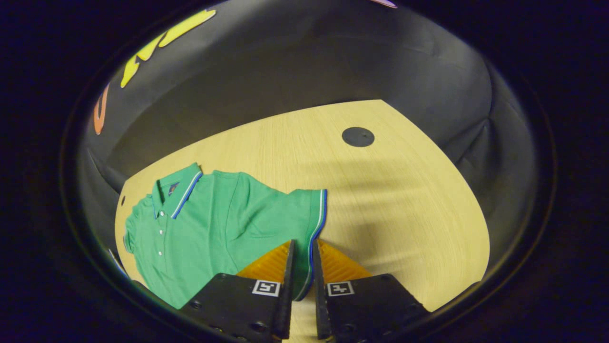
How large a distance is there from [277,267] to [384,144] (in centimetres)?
24.0

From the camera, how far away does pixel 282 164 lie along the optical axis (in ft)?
0.730

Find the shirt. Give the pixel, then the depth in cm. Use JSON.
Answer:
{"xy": [214, 224], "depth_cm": 16.8}

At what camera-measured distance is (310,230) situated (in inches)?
5.92

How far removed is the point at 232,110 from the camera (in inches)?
11.08

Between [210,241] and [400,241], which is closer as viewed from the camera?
[400,241]

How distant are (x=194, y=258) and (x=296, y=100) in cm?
37.9

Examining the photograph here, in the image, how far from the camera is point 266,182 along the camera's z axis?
0.205m

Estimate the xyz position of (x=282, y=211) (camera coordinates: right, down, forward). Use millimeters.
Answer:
(-27, 48, 173)

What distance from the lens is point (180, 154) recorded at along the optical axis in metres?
0.307

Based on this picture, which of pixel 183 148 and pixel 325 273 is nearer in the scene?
pixel 325 273

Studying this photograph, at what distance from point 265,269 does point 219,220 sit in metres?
0.123

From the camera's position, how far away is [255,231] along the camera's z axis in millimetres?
161

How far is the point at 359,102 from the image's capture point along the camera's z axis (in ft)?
1.066

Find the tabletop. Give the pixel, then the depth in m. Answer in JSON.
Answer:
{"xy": [404, 200], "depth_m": 0.152}

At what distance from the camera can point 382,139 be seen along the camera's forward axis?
0.753 ft

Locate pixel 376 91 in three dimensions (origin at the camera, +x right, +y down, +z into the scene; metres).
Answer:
(0.178, -0.241, 0.295)

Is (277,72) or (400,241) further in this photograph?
(277,72)

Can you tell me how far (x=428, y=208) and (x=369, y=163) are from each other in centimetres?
11.0
